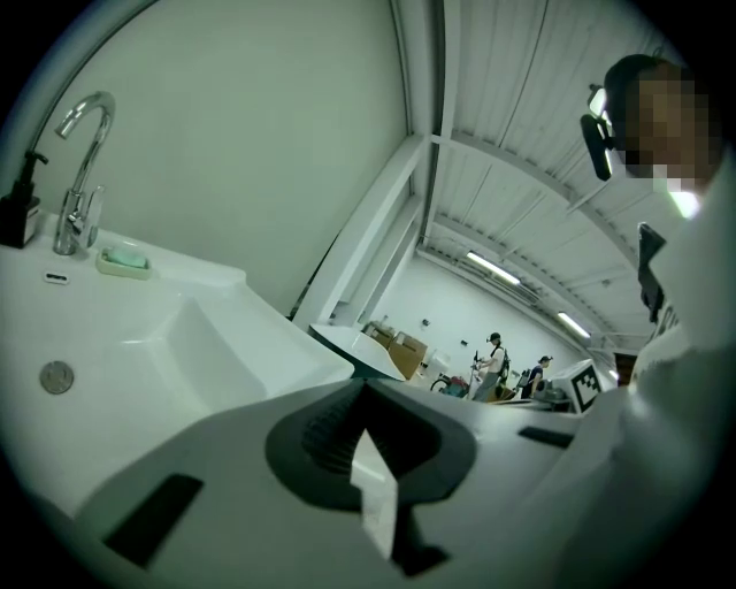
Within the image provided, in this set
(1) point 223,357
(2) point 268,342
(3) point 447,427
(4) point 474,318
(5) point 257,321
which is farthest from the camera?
(4) point 474,318

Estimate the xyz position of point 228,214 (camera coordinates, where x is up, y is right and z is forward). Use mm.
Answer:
(323, -546, 546)

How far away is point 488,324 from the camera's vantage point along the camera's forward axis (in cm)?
337.0

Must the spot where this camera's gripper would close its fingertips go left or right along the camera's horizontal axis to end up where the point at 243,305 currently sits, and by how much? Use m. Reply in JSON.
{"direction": "left", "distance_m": 0.341}

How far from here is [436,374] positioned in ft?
11.246

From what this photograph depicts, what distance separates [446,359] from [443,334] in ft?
1.860

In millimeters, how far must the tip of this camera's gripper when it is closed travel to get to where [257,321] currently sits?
390

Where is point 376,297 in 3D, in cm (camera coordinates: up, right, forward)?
(-3.1, 19.0, 304.3)

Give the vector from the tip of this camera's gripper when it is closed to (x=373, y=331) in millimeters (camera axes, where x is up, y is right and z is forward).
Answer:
(-571, 118, 2827)

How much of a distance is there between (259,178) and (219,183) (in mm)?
175

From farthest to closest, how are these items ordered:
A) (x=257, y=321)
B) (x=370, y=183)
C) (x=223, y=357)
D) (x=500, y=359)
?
(x=500, y=359), (x=370, y=183), (x=257, y=321), (x=223, y=357)

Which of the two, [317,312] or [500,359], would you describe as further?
[500,359]

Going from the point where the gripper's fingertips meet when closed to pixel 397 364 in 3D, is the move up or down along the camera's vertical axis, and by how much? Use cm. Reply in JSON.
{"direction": "down", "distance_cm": 107.4}

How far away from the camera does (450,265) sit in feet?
11.571

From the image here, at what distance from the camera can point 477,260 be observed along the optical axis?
2.883 m

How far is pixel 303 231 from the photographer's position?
1000 millimetres

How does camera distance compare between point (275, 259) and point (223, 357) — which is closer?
point (223, 357)

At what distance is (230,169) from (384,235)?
6.545ft

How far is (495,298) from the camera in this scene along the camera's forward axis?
3.381m

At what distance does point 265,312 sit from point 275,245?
1.869 feet

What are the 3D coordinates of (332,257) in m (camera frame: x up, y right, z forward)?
(0.306, -0.261, 1.343)

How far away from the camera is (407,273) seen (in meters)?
3.798

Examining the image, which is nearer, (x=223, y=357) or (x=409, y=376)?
(x=223, y=357)

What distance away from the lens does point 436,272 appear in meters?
3.685

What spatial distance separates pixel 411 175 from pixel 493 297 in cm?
315.4

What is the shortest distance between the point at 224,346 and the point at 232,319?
0.100 metres

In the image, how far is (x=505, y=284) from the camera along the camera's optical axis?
10.382 feet
